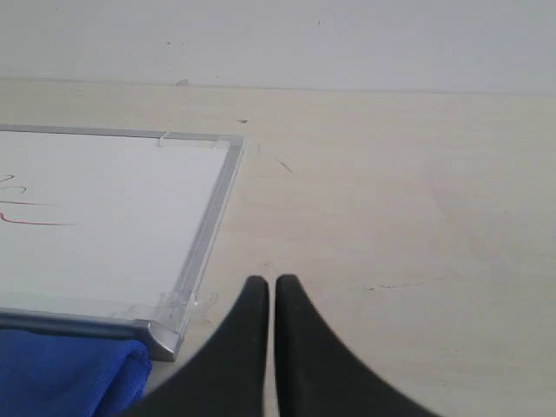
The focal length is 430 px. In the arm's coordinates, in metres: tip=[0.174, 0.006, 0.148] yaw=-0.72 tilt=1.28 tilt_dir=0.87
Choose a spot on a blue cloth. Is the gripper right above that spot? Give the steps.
Blue cloth: pixel (65, 378)
Spot straight below the gripper: below the image
Gap right in the image: about -0.122 m
Gap up in the image: about 0.056 m
Image right, in the arm's axes = (cos(yaw), sin(yaw)) = (cos(-0.72), sin(-0.72)) = (0.752, -0.659)
Image up, in the arm's axes = (-sin(yaw), cos(yaw)) = (0.659, 0.752)
Move = gap right * image right + gap up * image up = -0.122 * (0.752, -0.659) + 0.056 * (0.659, 0.752) = (-0.055, 0.123) m
Target = tip + move = (0.174, 0.006) + (-0.055, 0.123) = (0.119, 0.129) m
Length of the move = sqrt((-0.055)^2 + 0.123^2) = 0.135 m
Lined up (within 0.02 m)? 0.135 >= 0.02, so no
